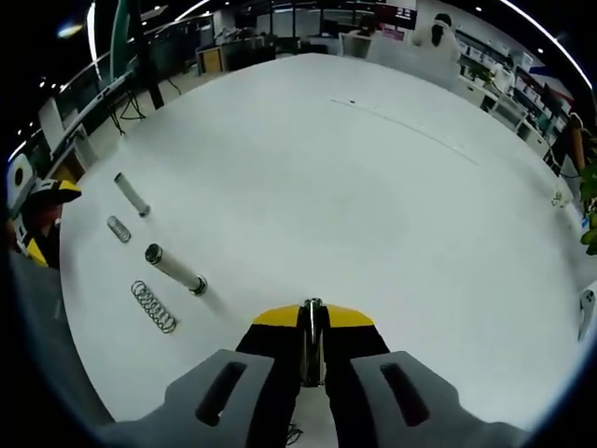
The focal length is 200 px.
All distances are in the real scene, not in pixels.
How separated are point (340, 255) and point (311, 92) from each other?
35.4 centimetres

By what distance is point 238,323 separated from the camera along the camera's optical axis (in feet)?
0.378

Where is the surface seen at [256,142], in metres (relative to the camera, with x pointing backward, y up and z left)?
(-0.235, 0.101, 0.064)

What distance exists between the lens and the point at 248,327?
4.49 inches

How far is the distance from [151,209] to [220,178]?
92 mm

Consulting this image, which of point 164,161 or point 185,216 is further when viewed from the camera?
point 164,161

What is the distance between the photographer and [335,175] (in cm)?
19.5

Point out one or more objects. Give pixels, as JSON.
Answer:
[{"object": "held pin", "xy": [313, 347]}]

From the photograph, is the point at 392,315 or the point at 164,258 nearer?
the point at 164,258

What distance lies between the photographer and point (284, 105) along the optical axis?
304mm

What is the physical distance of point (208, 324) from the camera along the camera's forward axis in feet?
0.371

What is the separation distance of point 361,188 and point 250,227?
0.110m

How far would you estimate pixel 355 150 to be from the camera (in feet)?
0.729

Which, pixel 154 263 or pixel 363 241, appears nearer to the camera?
pixel 154 263

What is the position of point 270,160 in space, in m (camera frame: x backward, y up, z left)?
(-0.211, 0.068, 0.039)

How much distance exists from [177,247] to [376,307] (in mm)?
168

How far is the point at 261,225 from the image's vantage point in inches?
6.34

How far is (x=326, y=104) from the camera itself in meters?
0.309
